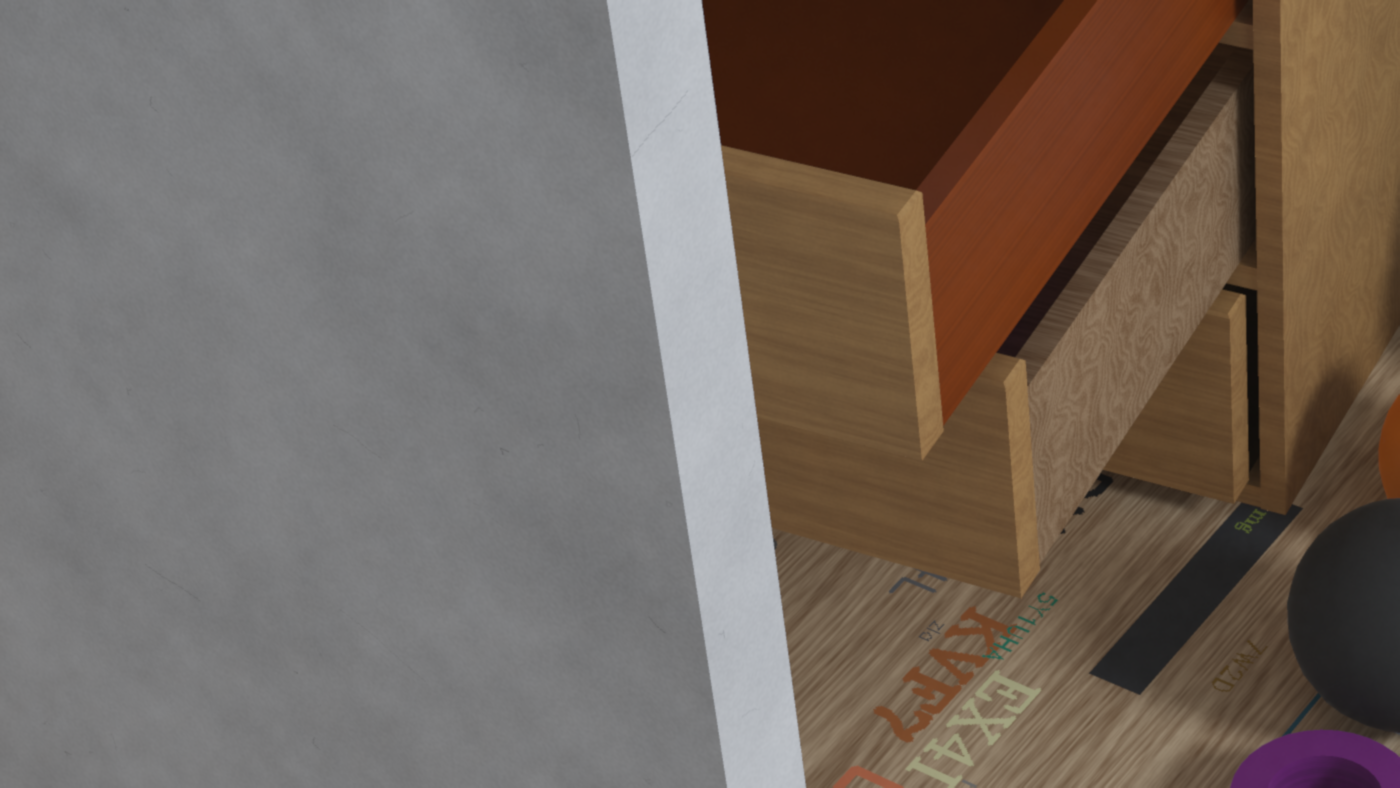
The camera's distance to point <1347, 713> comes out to 101.5 cm.
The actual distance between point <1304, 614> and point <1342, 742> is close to 3.7 cm.
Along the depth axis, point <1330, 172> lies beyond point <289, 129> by 48.9 cm.
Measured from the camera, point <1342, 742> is 100.5 cm away.
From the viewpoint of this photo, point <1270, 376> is 107.5 cm away.
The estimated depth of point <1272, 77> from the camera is 100.5 cm.
